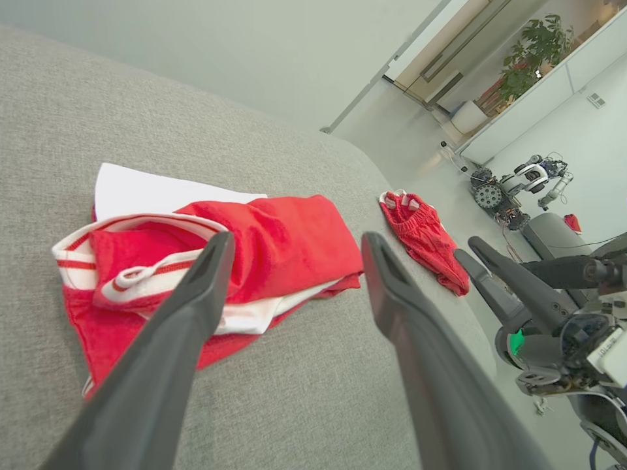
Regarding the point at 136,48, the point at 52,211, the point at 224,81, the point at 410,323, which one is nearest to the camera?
the point at 410,323

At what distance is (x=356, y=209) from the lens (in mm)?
430

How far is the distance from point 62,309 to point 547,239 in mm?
2797

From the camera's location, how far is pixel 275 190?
0.325 metres

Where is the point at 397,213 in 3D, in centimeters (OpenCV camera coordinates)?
(12.3, -3.3, 48.2)

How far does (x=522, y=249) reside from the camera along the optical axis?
2392 millimetres

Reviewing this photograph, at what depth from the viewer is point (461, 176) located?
8.870 feet

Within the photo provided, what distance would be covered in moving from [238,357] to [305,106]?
2.384 ft

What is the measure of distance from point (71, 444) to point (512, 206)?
262.9cm

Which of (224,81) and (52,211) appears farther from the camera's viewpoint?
(224,81)

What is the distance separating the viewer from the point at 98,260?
13.4 centimetres

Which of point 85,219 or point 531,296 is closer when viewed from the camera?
point 85,219

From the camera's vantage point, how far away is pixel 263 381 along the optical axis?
202mm

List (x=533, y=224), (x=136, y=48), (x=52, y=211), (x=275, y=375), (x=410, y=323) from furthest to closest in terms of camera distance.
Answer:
1. (x=533, y=224)
2. (x=136, y=48)
3. (x=275, y=375)
4. (x=52, y=211)
5. (x=410, y=323)

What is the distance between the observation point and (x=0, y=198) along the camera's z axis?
0.149 meters

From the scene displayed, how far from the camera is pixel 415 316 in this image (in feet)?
0.245

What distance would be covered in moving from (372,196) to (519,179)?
2183mm

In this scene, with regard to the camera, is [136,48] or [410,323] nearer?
[410,323]

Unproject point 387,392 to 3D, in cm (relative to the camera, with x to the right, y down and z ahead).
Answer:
(6.4, 13.7, 28.5)

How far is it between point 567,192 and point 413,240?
102.44 inches

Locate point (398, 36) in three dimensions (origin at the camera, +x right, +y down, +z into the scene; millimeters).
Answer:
(191, -445, 712)

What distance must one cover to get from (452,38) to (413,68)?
1.315ft

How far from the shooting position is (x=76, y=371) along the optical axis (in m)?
0.137
